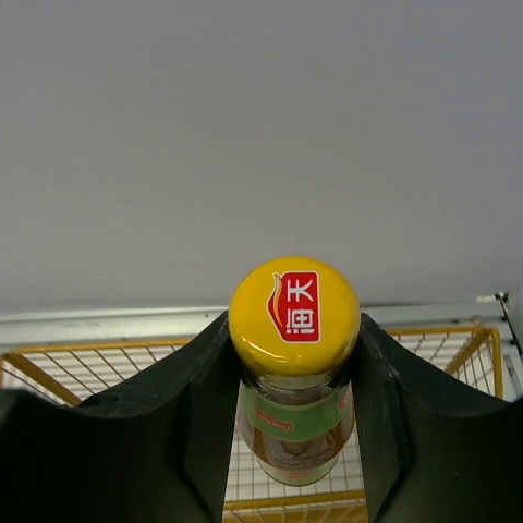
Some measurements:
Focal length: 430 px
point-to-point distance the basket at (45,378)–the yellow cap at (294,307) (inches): 8.0
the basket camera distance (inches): 9.5
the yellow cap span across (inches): 1.3
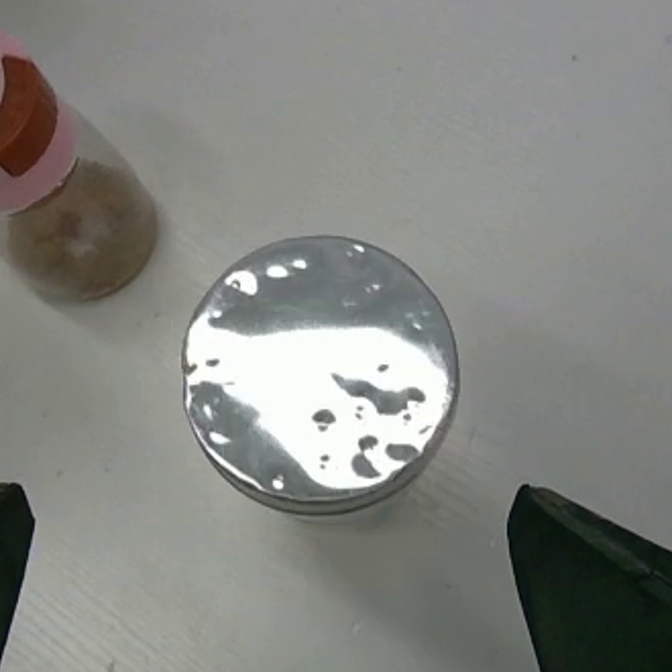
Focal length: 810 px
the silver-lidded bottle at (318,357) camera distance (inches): 6.3
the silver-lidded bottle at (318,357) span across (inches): 2.2
